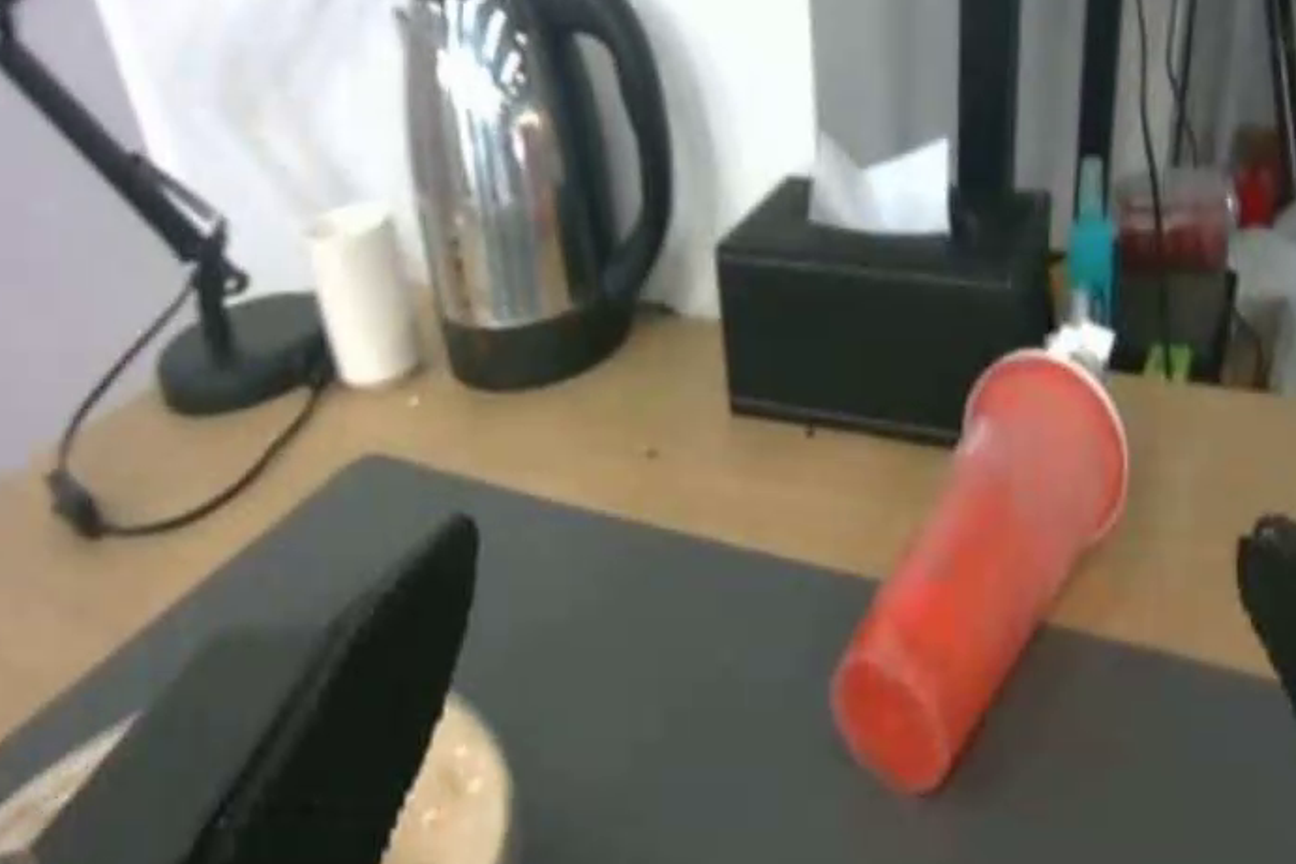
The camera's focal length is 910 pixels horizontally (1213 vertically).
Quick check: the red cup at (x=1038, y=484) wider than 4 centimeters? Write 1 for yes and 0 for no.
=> 1
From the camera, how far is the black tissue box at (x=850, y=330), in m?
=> 0.59
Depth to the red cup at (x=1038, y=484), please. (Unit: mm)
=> 430
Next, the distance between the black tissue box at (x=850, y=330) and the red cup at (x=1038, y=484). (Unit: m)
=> 0.19
